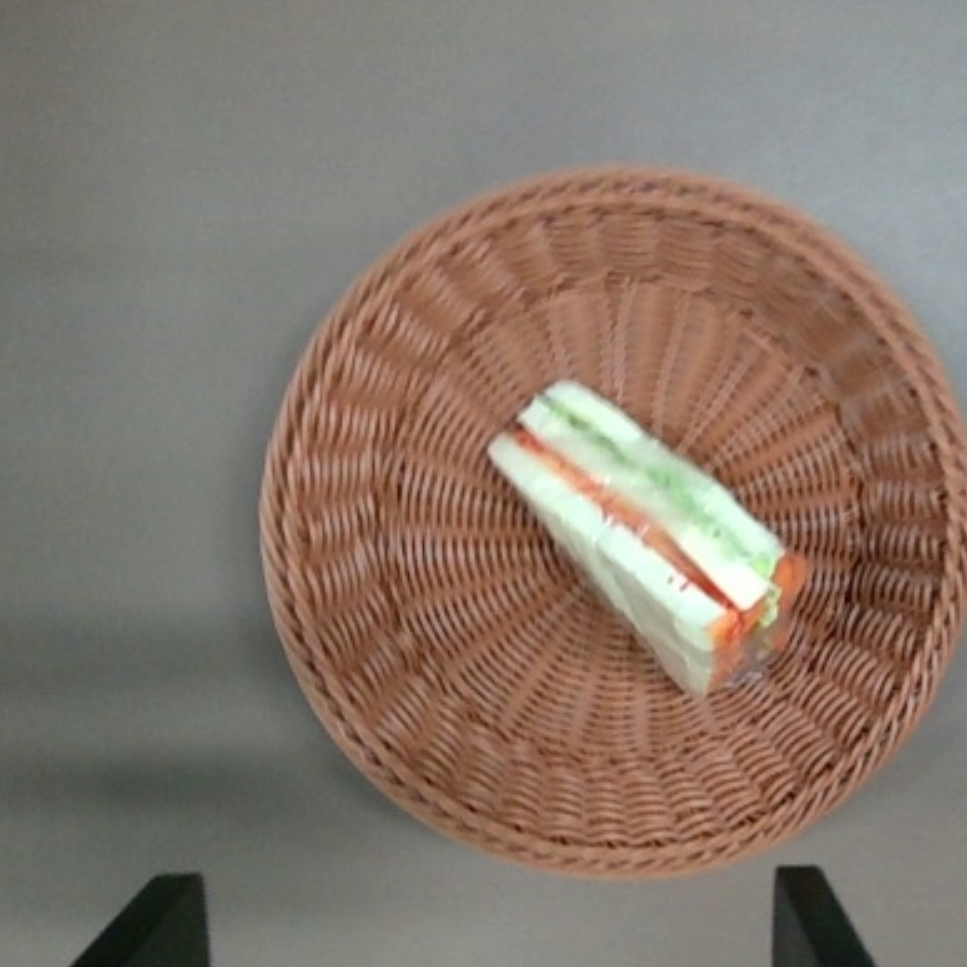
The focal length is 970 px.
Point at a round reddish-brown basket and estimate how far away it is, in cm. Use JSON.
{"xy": [391, 665], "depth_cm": 43.1}
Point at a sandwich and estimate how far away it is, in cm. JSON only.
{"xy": [655, 535], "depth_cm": 34.5}
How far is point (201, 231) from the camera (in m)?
0.422
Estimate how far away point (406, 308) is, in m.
0.390
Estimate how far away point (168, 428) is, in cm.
43.5
